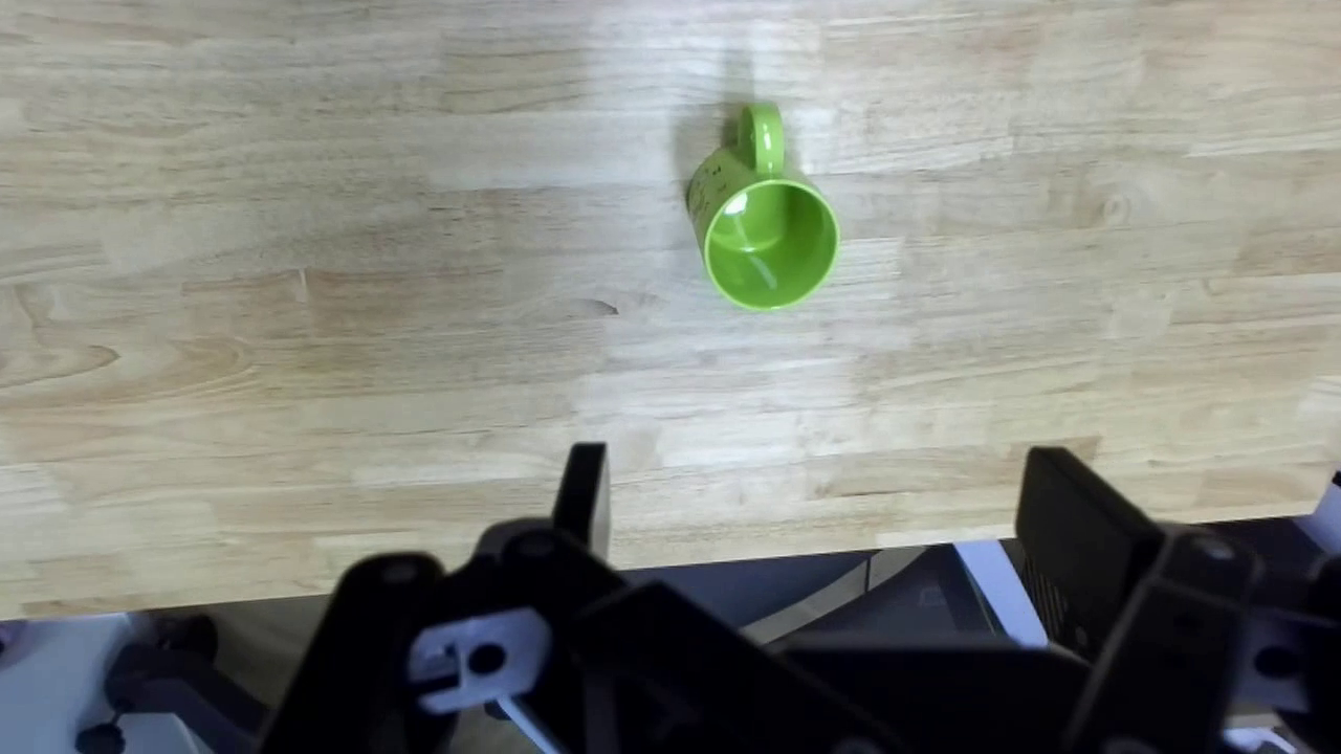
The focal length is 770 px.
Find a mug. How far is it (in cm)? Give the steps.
Location: (770, 246)
Endpoints: (720, 146), (801, 300)
Size in the image = sqrt((801 - 720)^2 + (300 - 146)^2) = 174 px
Physical size: about 12.0 cm
Depth = focal length * physical size / size in the image = 770 * 12.0 / 174 = 53.1 cm
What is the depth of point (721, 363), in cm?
62.4
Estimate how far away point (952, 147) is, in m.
0.547
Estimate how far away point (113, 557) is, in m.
0.672
